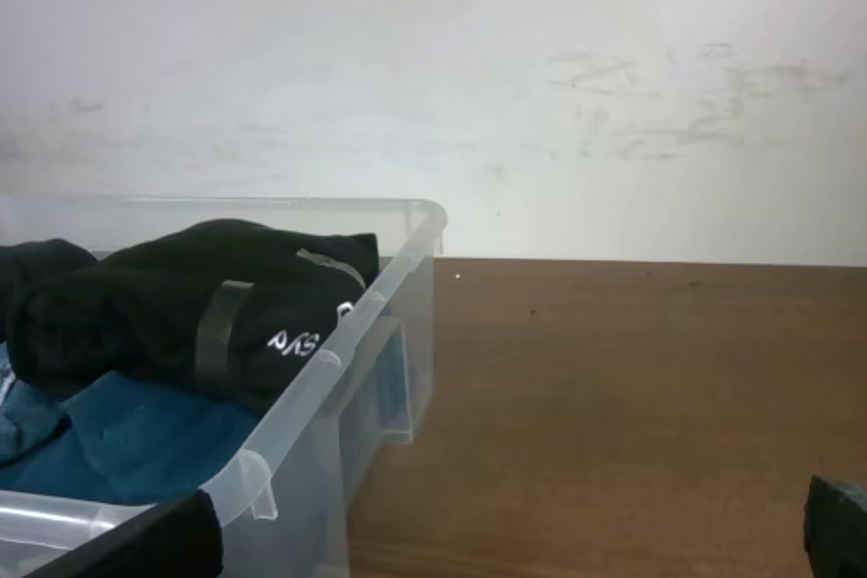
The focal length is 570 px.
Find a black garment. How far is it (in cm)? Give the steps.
Pixel: (105, 320)
Endpoints: (22, 300), (335, 322)
Apparent span = √((335 − 22)² + (322 − 300)²) = 314 px
Physical span ≈ 13.0 cm
Depth = focal length × physical span / apparent span = 570 × 13.0 / 314 = 23.6 cm
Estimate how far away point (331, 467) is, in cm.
24.2
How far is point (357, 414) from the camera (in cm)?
28.4
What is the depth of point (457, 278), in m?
0.602
